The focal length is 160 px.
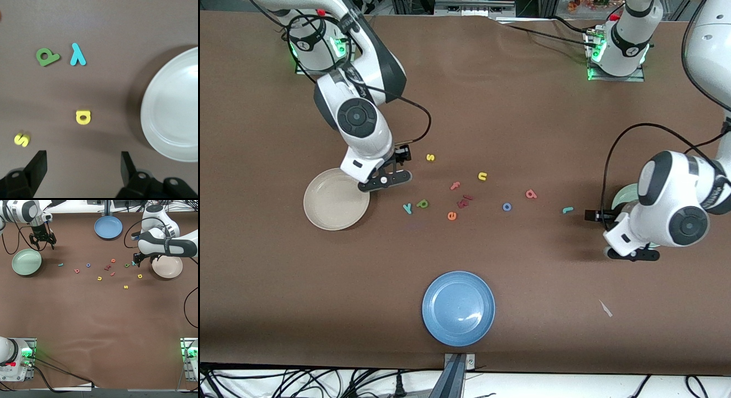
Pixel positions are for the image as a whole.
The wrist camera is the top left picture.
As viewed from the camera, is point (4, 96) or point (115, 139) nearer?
point (4, 96)

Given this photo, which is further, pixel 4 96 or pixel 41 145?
pixel 41 145

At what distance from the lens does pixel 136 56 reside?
0.827 feet

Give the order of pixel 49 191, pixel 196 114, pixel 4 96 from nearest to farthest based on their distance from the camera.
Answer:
1. pixel 4 96
2. pixel 196 114
3. pixel 49 191

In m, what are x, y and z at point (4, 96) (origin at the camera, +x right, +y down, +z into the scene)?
(-0.158, -0.004, 0.261)

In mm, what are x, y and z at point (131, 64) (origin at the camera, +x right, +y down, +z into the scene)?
(52, -55, 255)

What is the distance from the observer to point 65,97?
0.267 meters

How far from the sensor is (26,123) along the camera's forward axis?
27.8 centimetres

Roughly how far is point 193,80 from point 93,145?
0.675 feet

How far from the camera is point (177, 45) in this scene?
0.250 meters

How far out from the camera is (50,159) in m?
0.302

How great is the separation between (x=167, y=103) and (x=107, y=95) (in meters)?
0.102

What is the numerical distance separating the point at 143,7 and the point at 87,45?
97mm

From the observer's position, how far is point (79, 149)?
298mm

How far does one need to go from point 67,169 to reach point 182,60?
280 mm

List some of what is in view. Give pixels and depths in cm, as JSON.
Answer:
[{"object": "beige plate", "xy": [187, 103], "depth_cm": 27.4}]

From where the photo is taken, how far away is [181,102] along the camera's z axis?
0.273 m

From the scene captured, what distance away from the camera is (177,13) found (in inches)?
9.32
